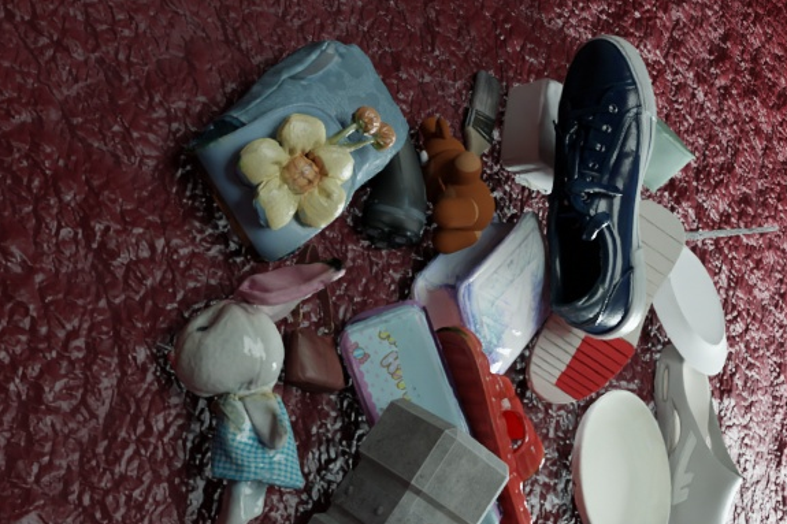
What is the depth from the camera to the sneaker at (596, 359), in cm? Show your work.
Opposite edges: (680, 222), (542, 399)
Real size across the view: about 23.0 cm
Size in the image = sqrt((680 - 542)^2 + (399 - 222)^2) = 224 px
Focal length: about 1260 px
Depth = focal length * real size / size in the image = 1260 * 23.0 / 224 = 129.4 cm
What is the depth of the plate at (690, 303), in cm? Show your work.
Opposite edges: (670, 271), (722, 368)
Real size across the view: about 13.2 cm
Size in the image = sqrt((722 - 670)^2 + (368 - 271)^2) = 110 px
Depth = focal length * real size / size in the image = 1260 * 13.2 / 110 = 151.2 cm
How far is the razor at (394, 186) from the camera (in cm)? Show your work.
Opposite edges: (410, 137), (378, 246)
Real size across the view: about 9.7 cm
Size in the image = sqrt((410 - 378)^2 + (246 - 137)^2) = 114 px
Depth = focal length * real size / size in the image = 1260 * 9.7 / 114 = 107.2 cm
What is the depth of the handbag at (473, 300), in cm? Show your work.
Opposite edges: (412, 297), (537, 216)
Real size across the view: about 13.7 cm
Size in the image = sqrt((537 - 412)^2 + (297 - 216)^2) = 149 px
Depth = focal length * real size / size in the image = 1260 * 13.7 / 149 = 115.9 cm
